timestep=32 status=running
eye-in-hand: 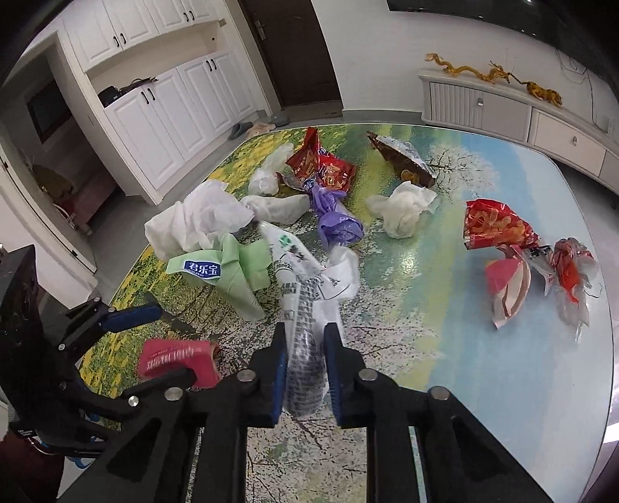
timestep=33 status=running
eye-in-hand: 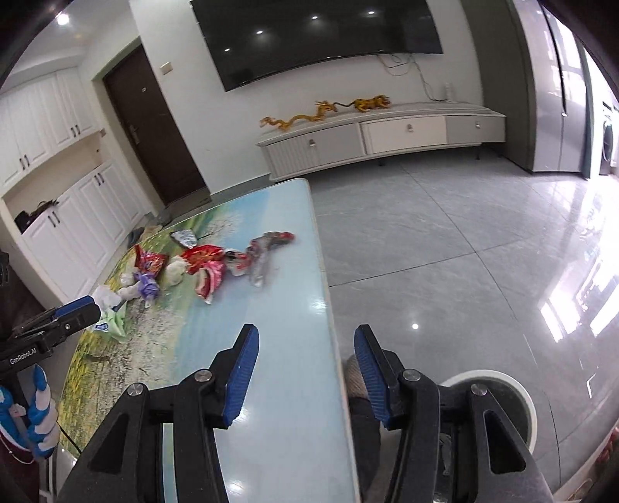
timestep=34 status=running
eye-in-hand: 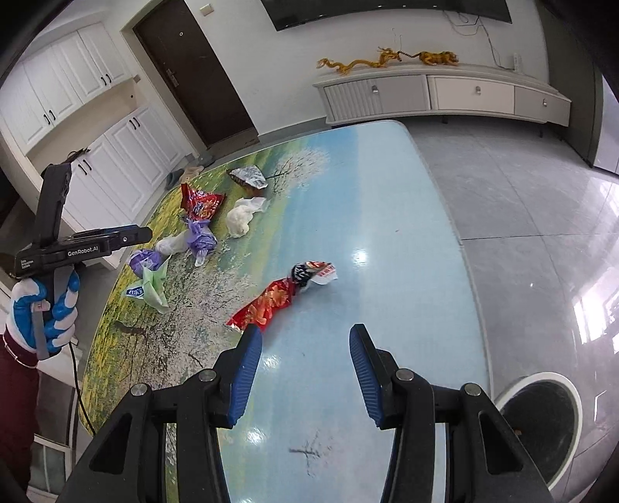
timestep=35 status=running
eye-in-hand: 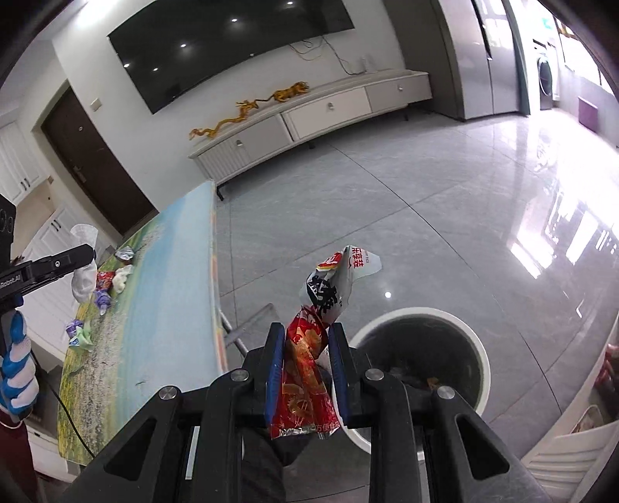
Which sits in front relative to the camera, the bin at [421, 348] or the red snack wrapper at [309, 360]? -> The red snack wrapper.
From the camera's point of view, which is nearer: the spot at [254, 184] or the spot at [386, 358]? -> The spot at [386, 358].
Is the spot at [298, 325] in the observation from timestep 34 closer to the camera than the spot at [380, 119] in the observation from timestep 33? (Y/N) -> Y.
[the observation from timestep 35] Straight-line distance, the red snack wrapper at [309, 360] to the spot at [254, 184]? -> 1569 millimeters.
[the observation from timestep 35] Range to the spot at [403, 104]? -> 1334 millimeters.
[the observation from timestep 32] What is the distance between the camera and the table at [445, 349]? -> 126 millimeters.
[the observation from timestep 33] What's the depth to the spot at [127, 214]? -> 2035 millimeters.
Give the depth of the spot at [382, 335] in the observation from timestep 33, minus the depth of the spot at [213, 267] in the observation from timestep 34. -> 398 millimeters.
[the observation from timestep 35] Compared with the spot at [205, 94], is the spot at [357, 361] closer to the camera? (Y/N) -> Y.
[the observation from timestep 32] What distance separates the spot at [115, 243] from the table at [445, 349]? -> 2239 millimeters.
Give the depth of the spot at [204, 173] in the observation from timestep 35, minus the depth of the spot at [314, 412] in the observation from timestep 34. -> 1215 millimeters.
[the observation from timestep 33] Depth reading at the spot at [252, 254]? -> 306 millimeters.
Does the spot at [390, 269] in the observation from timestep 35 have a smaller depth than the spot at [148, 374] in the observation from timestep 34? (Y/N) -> N.
